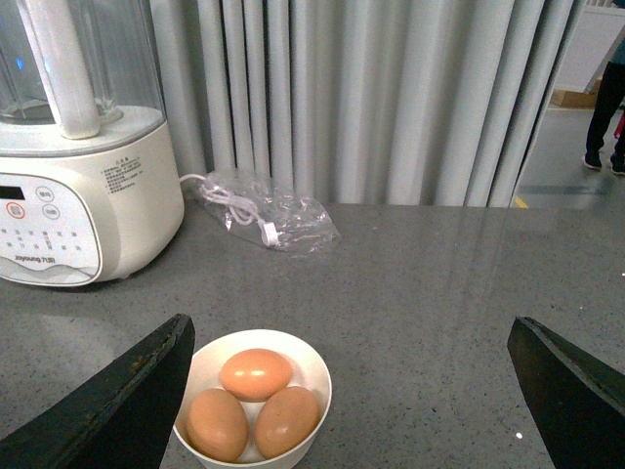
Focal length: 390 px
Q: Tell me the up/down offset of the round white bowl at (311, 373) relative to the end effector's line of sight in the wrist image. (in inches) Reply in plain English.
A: Moving 7.3 in down aligns it.
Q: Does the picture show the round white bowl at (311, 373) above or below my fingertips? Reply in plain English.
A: The round white bowl at (311, 373) appears below the fingertips in the picture.
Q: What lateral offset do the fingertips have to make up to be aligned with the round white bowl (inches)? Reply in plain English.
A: 0.4 in left to line up with the round white bowl.
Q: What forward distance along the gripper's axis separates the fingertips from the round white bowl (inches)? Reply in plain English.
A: That'd be 5.7 in.
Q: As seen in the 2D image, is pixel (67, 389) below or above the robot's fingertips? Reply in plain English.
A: Pixel (67, 389) appears below the robot's fingertips in the 2D image.
